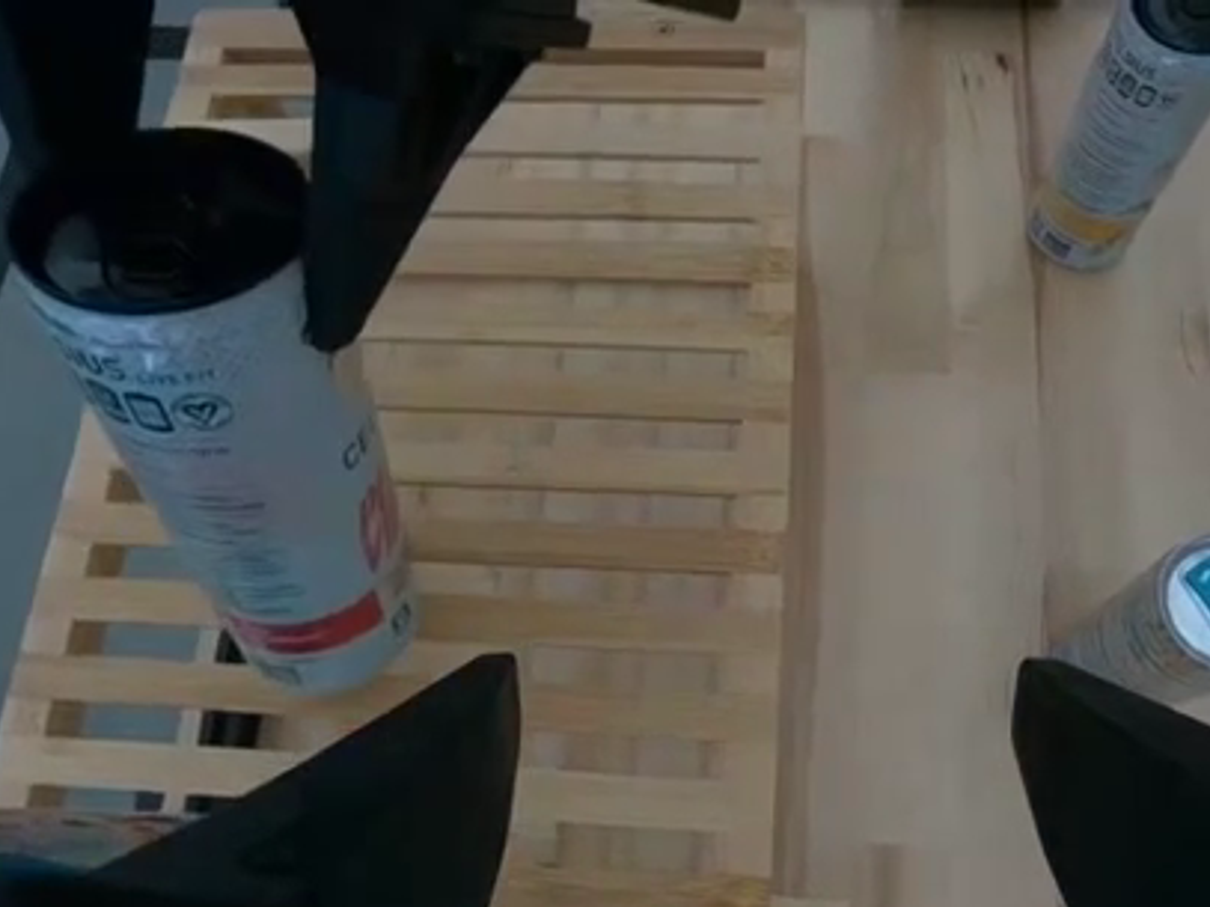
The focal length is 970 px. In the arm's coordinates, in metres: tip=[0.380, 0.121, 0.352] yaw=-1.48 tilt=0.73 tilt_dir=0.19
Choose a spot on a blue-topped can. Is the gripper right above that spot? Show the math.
Blue-topped can: pixel (1205, 623)
Spot straight below the gripper: (801, 871)
Error right in the image: about 0.144 m
Error up in the image: about 0.075 m
Image right, in the arm's axes = (cos(yaw), sin(yaw)) = (cos(-1.48), sin(-1.48)) = (0.091, -0.996)
Image up, in the arm's axes = (-sin(yaw), cos(yaw)) = (0.996, 0.091)
Move = error right * image right + error up * image up = 0.144 * (0.091, -0.996) + 0.075 * (0.996, 0.091) = (0.088, -0.137) m
New position = tip + move = (0.380, 0.121) + (0.088, -0.137) = (0.468, -0.016) m
Length of the move = sqrt(0.088^2 + (-0.137)^2) = 0.163 m
Lined up (within 0.02 m)? 0.163 >= 0.02, so no
